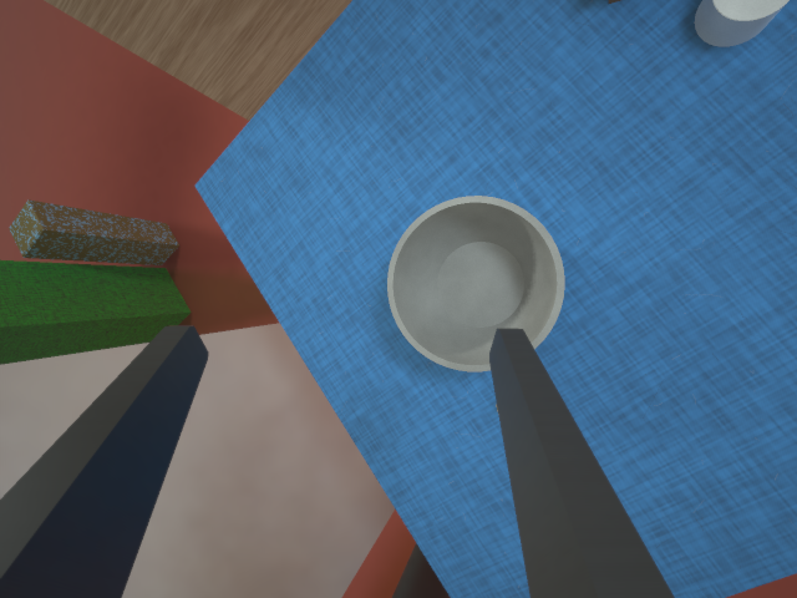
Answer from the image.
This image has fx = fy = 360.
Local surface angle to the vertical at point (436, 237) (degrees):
24
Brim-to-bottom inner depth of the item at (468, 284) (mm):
47
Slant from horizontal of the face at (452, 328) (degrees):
55
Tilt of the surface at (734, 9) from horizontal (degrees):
0
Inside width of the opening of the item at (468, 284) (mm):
99
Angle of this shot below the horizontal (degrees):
70
